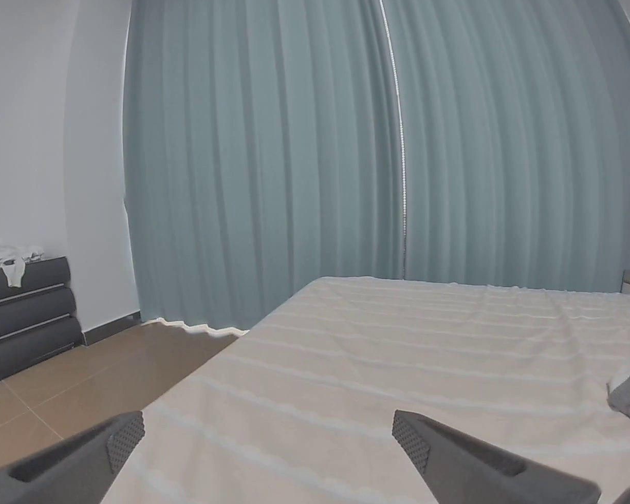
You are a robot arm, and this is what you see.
> In this picture, how far from the camera is the surface at (137, 161)?
It's roughly 1.439 m from the lens.
> dist the surface at (154, 486) to the surface at (183, 67)?
I get 1.877 m.
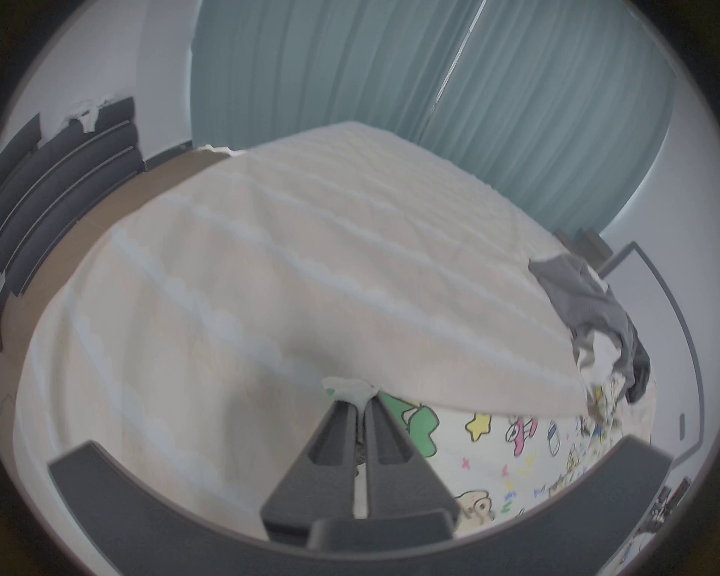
> In this picture, how far from the camera is the surface at (527, 343)?
It's roughly 0.179 m from the lens.
> dist the surface at (514, 420) to the surface at (448, 370)?
I get 0.084 m.
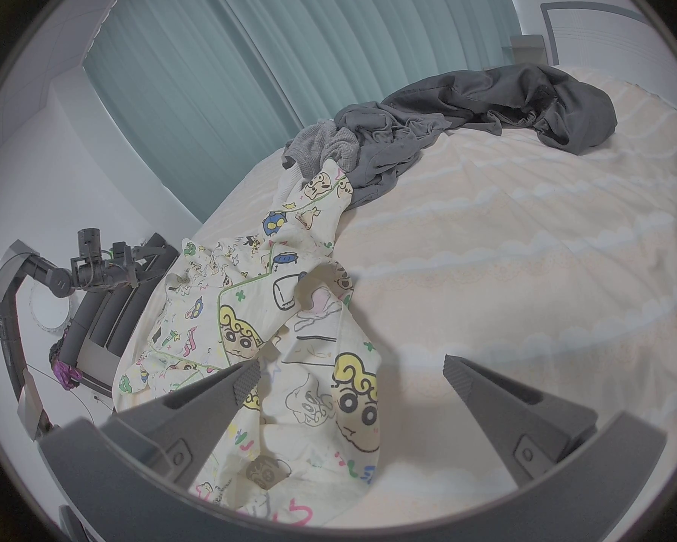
> In this picture, how far from the camera is the surface at (299, 87)?
It's roughly 0.944 m from the lens.
> dist the surface at (319, 195) to the surface at (231, 104)?
I get 1.528 m.
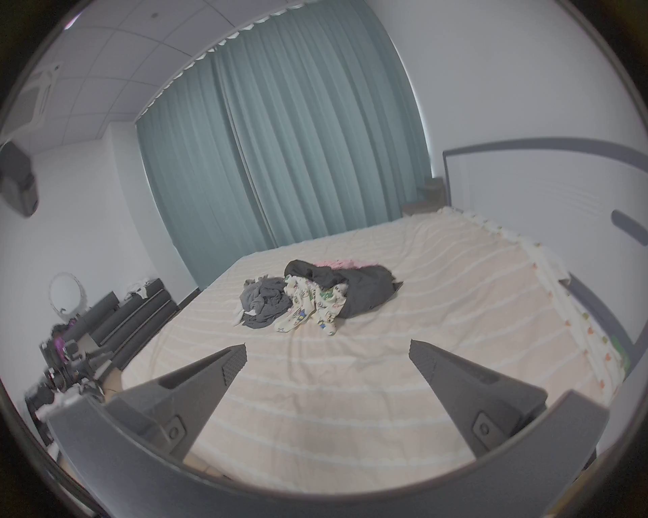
> In this picture, how far from the camera is the surface at (373, 348)?
It's roughly 0.408 m from the lens.
> dist the surface at (396, 153) to the surface at (435, 227)?
I get 0.988 m.
